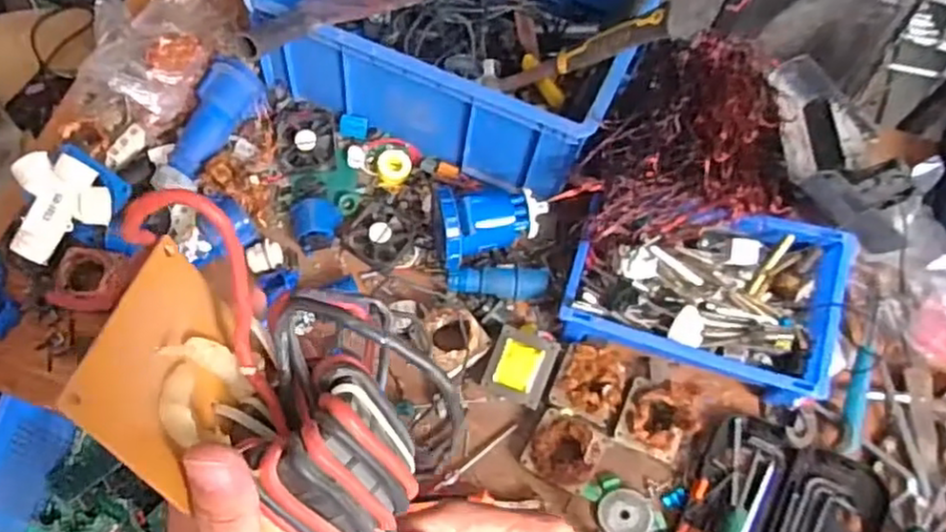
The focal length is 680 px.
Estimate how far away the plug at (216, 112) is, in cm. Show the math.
Edge pixels: (256, 67), (167, 164)
Real size ≈ 18.6 cm
Size in pixels = sqrt((256 - 167)^2 + (164 - 67)^2) = 132 px
Depth = focal length * real size / size in pixels = 680 * 18.6 / 132 = 95.8 cm
